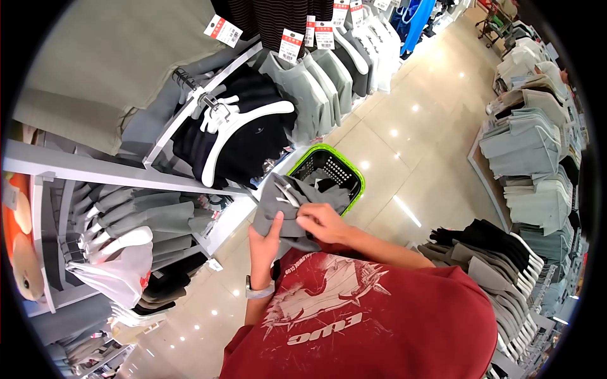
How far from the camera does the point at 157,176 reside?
49.6 centimetres

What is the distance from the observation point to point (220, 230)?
1397 millimetres

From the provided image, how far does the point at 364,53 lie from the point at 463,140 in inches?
67.05

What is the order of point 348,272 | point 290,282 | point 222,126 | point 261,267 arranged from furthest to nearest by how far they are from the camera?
point 222,126 > point 290,282 > point 261,267 > point 348,272

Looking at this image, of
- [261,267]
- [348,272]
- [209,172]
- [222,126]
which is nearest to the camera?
[348,272]

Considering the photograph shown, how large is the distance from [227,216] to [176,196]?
780 millimetres

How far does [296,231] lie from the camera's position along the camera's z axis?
405 mm

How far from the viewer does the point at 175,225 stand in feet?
1.911

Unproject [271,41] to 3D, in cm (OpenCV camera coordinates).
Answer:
(-6.6, -34.4, 33.7)

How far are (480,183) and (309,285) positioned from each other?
2.251 metres

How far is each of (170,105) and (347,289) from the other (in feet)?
2.861

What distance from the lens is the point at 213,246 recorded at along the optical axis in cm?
139.0

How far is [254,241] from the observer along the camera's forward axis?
345mm

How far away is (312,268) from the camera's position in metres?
0.366

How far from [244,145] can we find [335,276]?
2.358ft

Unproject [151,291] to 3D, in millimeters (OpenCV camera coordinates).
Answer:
(-795, 523, 692)

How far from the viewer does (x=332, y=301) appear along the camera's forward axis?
0.276 metres

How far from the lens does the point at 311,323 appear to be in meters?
0.250

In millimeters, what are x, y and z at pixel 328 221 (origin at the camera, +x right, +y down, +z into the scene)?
(55, 58, 385)

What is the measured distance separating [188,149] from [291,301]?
2.167 feet

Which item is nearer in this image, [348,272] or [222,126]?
[348,272]
